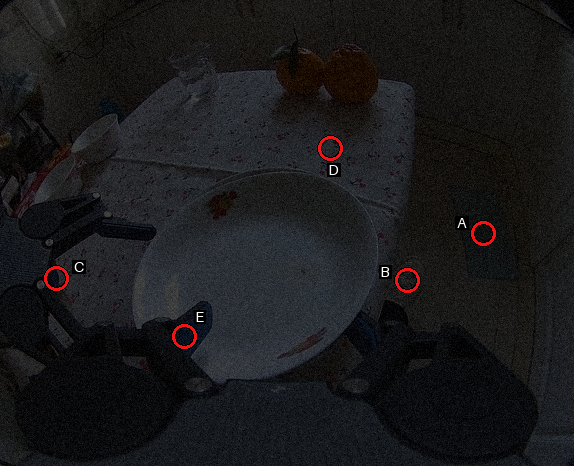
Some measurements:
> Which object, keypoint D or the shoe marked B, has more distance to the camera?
the shoe marked B
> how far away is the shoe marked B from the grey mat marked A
44.5 cm
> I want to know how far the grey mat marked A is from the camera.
73.9 cm
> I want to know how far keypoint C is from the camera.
15.3 cm
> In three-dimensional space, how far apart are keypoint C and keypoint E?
14.4 cm
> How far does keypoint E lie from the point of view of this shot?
10.1 cm
